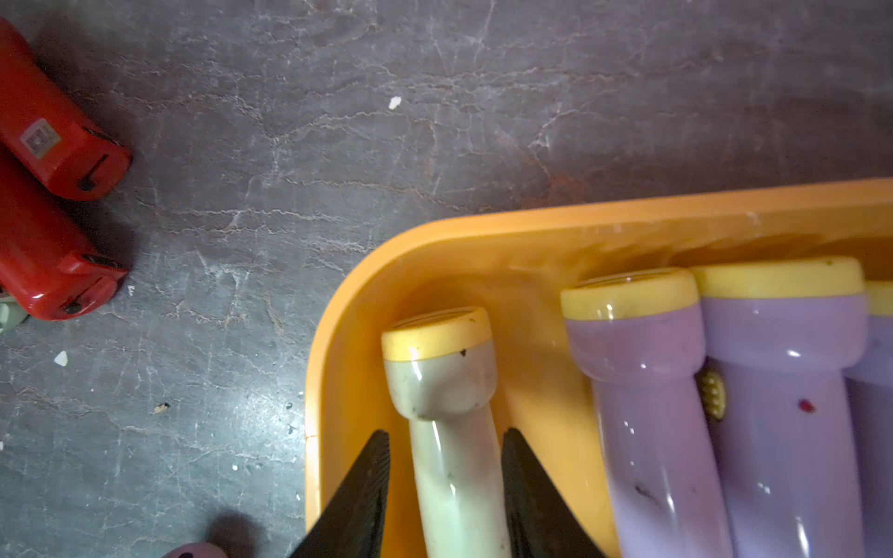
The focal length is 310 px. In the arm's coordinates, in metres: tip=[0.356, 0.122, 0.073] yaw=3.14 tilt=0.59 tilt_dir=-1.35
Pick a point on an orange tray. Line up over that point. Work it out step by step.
Orange tray: at (541, 401)
Where the gripper would land: (450, 428)
Offset right in the image ≈ 0.037 m
Offset up in the image ≈ 0.000 m
Image right, in the arm's axes = (cos(yaw), sin(yaw)) = (cos(3.14), sin(3.14)) = (-1.000, 0.002)
Image up, in the arm's axes = (-sin(yaw), cos(yaw)) = (-0.002, -1.000)
Move = offset right × image right + offset up × image up = 0.037 × (-1.000, 0.002) + 0.000 × (-0.002, -1.000) = (-0.037, 0.000) m
New position = tip + move = (0.356, 0.122) + (-0.037, 0.000) = (0.319, 0.122) m
Distance to move = √((-0.037)² + 0.000²) = 0.037 m
Lined up before the move (within 0.02 m)? 0.037 ≥ 0.02, so no
